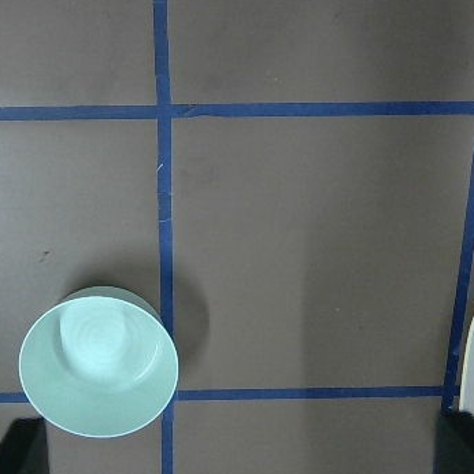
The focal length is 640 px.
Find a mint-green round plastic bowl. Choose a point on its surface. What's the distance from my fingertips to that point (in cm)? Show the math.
Where the fingertips would meet: at (237, 429), depth ≈ 16.0 cm
Mint-green round plastic bowl: at (97, 366), depth ≈ 52.2 cm
Forward = object depth - fingertip depth = 52.2 - 16.0 = 36.2 cm
Right of the fingertips ≈ -8.7 cm
Down from the fingertips ≈ 7.8 cm
Total distance = √(forward² + right² + down²) = √(36.2² + (-8.7)² + 7.8²) = 38.0 cm
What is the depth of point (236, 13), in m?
0.446
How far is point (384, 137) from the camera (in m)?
0.473
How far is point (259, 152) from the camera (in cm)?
47.5
